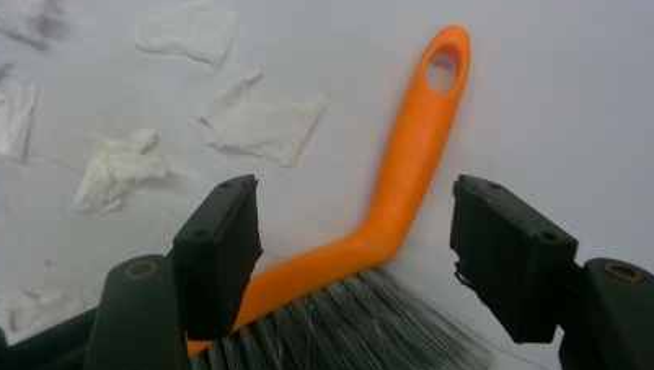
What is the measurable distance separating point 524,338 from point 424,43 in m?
0.146

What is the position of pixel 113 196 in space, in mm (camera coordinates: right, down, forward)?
(-105, 6, 173)

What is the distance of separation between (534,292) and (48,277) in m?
0.208

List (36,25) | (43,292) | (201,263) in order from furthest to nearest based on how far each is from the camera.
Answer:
(36,25), (43,292), (201,263)

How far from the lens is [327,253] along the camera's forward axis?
0.151 meters

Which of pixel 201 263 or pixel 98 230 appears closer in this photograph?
pixel 201 263

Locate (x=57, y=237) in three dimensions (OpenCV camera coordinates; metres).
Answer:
(-0.135, 0.026, 0.176)

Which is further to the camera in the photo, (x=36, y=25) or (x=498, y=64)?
(x=36, y=25)

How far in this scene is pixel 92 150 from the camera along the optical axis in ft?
0.593

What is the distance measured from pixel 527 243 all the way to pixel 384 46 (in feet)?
0.448

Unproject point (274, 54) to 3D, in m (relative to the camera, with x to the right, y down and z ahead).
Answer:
(-0.027, -0.067, 0.181)

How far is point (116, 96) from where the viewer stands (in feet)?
0.605

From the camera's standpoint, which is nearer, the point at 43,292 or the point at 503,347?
the point at 503,347

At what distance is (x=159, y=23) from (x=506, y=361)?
9.23 inches

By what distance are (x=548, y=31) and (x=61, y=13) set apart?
259 mm

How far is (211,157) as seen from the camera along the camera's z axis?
17.6 centimetres

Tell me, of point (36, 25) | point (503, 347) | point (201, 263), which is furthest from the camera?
point (36, 25)

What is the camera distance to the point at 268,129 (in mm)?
174

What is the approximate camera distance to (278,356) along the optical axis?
6.09 inches

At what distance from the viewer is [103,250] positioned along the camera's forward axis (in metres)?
0.173

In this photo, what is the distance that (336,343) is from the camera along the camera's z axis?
6.07 inches

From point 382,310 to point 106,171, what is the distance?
14.6 cm

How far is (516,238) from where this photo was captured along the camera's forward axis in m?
0.073
